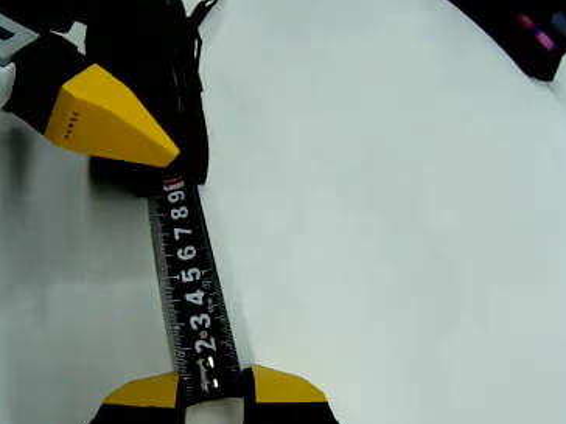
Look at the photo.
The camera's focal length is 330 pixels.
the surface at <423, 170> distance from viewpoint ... 7 in.
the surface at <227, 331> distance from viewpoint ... 4 in.
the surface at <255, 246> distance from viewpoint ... 6 in.
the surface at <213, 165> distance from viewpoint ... 7 in.
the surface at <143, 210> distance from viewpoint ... 6 in.
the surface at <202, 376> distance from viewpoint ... 4 in.
